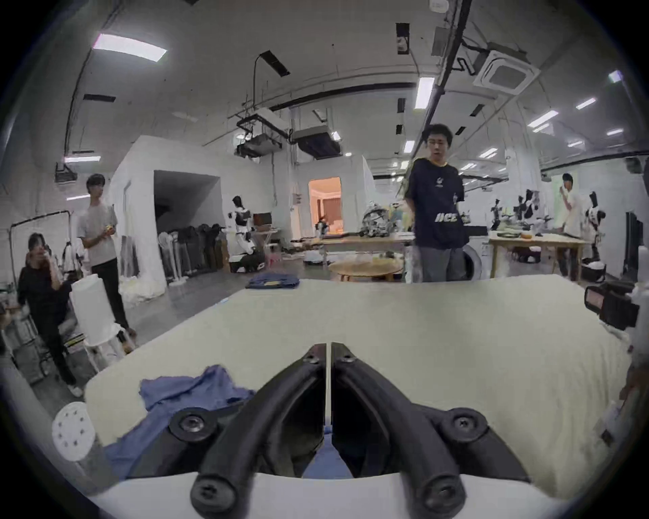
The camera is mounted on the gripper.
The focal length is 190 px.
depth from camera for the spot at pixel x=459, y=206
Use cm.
The spot at pixel x=459, y=206 sits about 105.4 centimeters away.
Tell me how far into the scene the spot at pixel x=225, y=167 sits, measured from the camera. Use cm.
I'd say 424.0 centimeters.
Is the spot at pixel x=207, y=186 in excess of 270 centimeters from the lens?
yes
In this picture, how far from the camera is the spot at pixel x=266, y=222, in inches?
The depth is 207.9 inches.
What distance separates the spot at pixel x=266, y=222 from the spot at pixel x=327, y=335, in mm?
My estimate is 5199 millimeters.
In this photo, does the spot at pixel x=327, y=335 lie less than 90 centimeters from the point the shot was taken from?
yes
